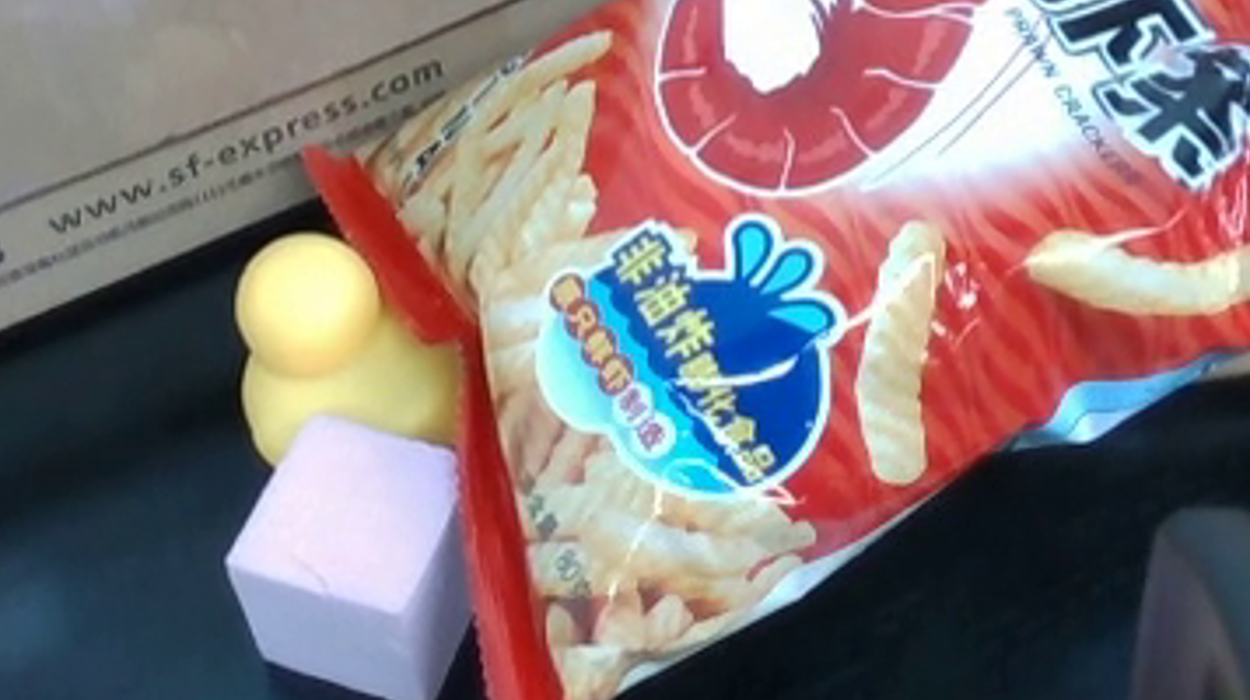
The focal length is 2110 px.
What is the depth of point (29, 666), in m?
0.42
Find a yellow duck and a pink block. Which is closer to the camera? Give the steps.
Yellow duck: pixel (327, 348), depth ≈ 43.1 cm
Pink block: pixel (351, 589), depth ≈ 38.4 cm
Compare the depths: 38.4 < 43.1
Closer to the camera: pink block
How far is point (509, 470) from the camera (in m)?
0.38
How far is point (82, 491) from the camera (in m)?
0.45
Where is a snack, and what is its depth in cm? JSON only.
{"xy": [996, 120], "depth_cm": 37.2}
